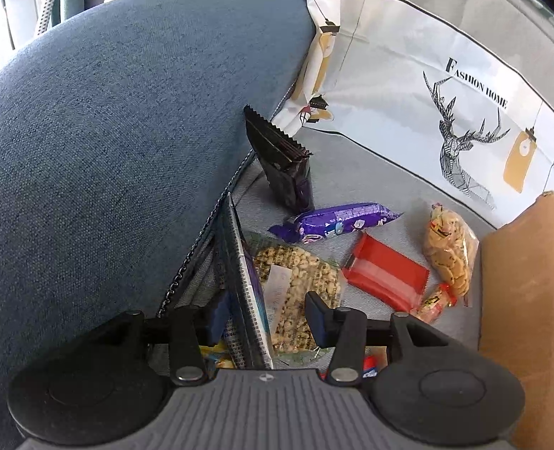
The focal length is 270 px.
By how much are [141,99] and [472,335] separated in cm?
33.9

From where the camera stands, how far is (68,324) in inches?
2.51

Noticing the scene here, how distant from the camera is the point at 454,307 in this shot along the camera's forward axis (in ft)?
0.731

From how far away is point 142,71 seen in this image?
0.089m

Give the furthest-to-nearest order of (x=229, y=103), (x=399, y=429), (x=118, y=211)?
(x=229, y=103) → (x=118, y=211) → (x=399, y=429)

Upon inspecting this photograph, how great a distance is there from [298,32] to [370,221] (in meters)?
0.213

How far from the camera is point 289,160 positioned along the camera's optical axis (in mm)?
154

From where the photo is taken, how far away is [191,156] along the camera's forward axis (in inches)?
4.69

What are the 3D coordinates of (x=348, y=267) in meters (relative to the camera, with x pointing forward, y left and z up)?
(0.219, -0.061, -0.037)

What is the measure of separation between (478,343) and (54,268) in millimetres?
350

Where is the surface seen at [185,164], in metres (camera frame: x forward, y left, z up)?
(0.117, 0.043, 0.028)

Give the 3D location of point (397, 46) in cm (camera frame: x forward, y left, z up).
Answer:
(31.0, -18.9, 27.9)

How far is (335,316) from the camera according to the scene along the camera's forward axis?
0.095 meters

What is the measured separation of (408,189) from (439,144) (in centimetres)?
15.2

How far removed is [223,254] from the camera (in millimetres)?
186

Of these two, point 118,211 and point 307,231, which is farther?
point 307,231

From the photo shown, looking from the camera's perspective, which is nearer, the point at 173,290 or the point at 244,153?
the point at 173,290

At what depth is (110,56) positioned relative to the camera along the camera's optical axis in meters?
0.078

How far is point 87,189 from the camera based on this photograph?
0.235ft

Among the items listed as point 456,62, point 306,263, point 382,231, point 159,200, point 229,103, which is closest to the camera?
point 159,200

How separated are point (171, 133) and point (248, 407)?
0.106 meters

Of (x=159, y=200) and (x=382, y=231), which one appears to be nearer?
(x=159, y=200)

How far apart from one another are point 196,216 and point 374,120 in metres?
0.317
